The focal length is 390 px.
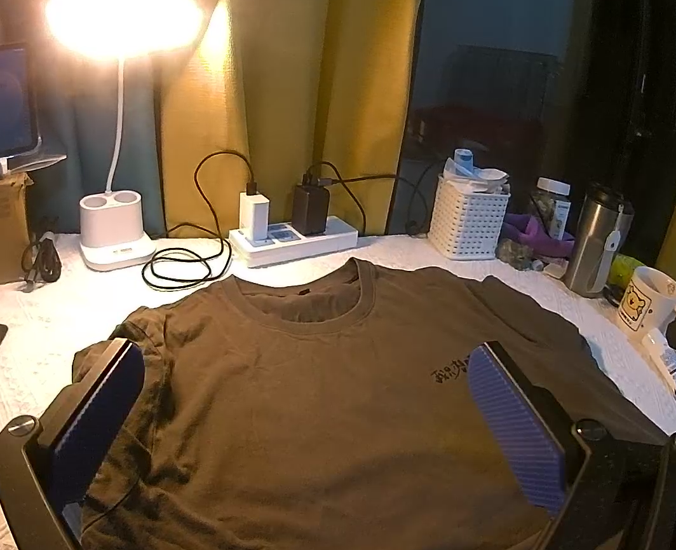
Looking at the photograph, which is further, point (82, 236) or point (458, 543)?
point (82, 236)

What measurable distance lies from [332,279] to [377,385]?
183 mm

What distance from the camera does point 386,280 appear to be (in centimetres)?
50.7

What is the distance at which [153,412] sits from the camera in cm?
25.9

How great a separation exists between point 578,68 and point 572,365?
0.941 metres

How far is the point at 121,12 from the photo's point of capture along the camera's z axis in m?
0.305

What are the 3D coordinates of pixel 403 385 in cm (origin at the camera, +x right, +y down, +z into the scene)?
(5.9, 10.0, 34.0)

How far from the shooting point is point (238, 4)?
365 millimetres

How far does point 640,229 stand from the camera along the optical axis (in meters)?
0.878

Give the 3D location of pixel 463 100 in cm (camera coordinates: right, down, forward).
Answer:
(26.2, -34.7, 71.0)

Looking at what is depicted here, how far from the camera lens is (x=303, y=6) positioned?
16.40 inches

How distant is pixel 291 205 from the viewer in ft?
1.881

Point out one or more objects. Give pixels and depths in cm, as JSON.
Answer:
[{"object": "brown T-shirt", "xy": [310, 418], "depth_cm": 29.2}, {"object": "lit desk lamp", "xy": [117, 220], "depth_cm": 45.0}, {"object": "power strip", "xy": [291, 240], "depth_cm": 53.0}]

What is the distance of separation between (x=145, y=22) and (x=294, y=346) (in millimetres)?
391

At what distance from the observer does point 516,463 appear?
0.263ft

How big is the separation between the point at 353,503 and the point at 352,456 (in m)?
0.041

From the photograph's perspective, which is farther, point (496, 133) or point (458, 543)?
point (496, 133)

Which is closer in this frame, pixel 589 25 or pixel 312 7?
pixel 312 7
